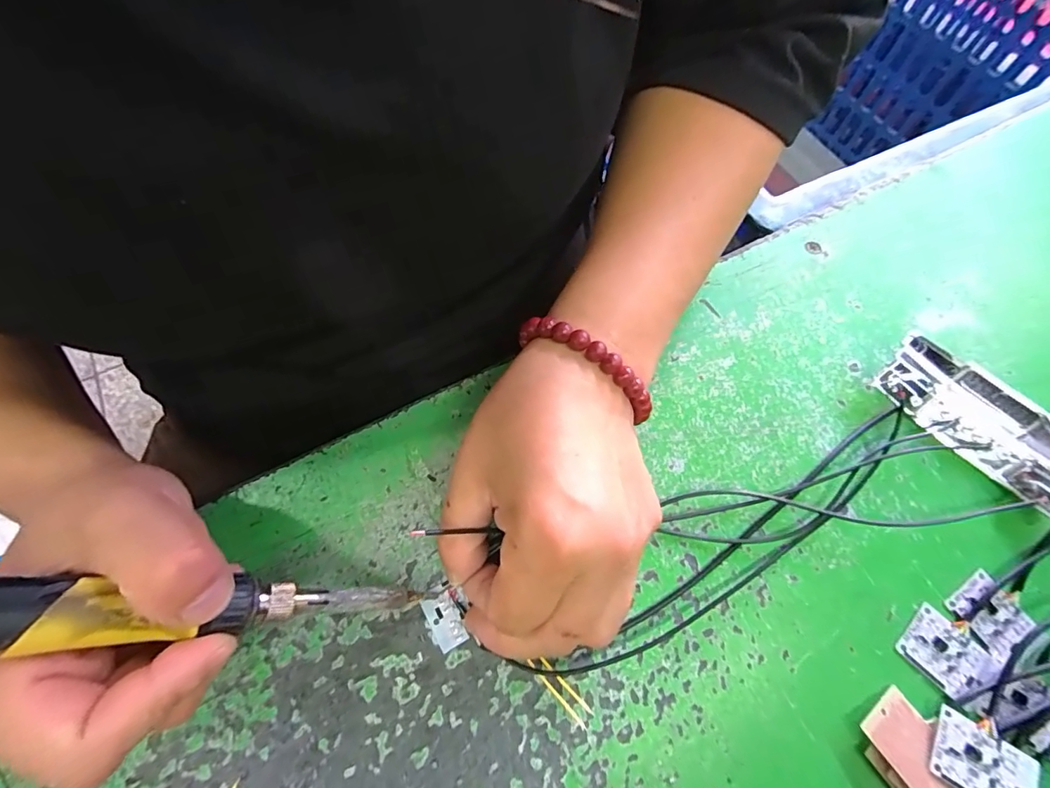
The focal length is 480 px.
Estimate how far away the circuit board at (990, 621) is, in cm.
20.2
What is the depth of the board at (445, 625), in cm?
20.1
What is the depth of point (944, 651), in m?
0.193
